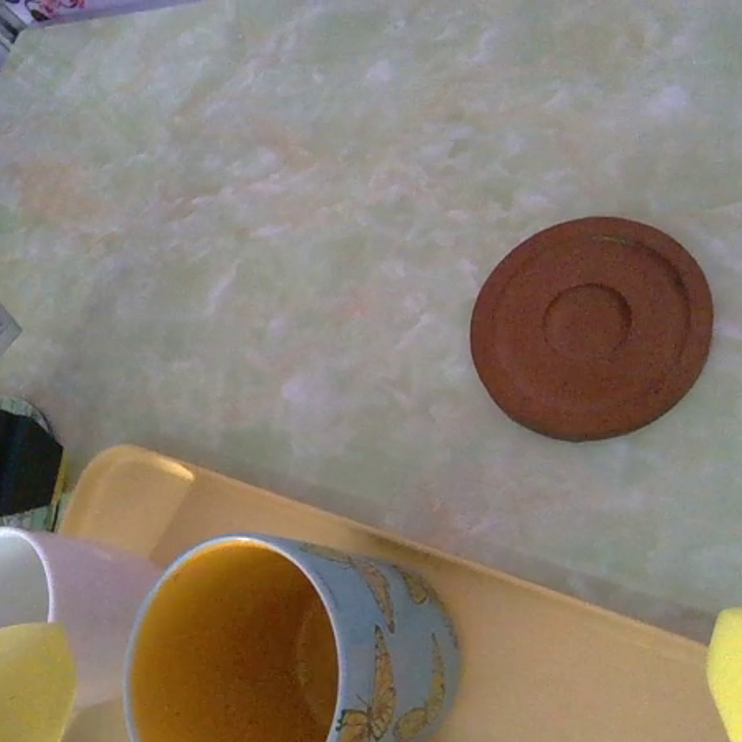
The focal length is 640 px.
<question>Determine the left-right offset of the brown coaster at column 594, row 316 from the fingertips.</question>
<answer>right: 10.0 cm</answer>
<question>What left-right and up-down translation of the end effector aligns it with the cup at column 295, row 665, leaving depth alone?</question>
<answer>left: 4.1 cm and down: 16.9 cm</answer>
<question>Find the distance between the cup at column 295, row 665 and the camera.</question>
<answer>approx. 30.1 cm</answer>
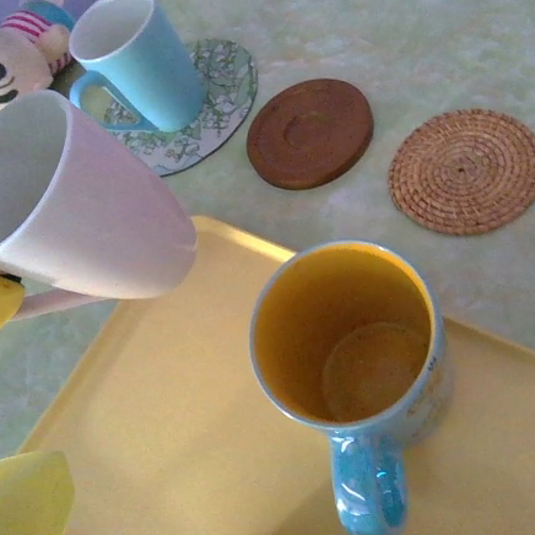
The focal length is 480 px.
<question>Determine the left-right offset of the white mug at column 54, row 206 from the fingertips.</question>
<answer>left: 9.8 cm</answer>
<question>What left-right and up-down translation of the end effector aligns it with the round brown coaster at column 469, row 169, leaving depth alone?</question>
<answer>right: 12.1 cm and up: 0.2 cm</answer>
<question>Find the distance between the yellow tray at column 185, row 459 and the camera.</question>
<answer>approx. 32.6 cm</answer>
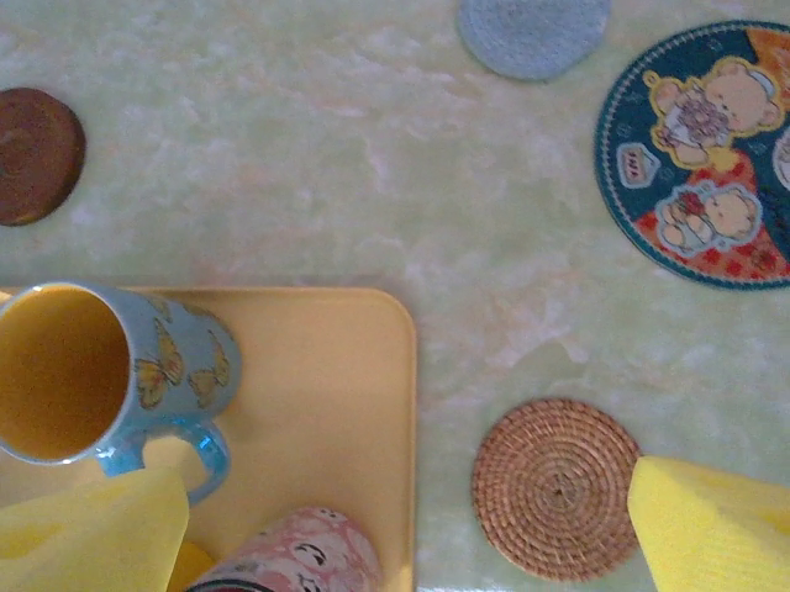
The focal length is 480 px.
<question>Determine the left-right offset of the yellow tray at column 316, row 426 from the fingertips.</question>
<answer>left: 5.6 cm</answer>
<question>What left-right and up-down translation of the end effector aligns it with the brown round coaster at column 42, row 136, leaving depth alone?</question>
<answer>left: 27.7 cm and up: 3.1 cm</answer>
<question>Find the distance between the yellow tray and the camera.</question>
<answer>approx. 31.7 cm</answer>
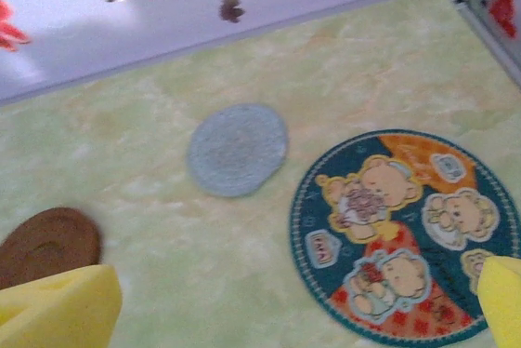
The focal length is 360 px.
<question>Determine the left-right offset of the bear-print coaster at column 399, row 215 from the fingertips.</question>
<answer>right: 8.7 cm</answer>
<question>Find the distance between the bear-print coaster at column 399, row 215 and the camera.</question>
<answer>approx. 29.7 cm</answer>
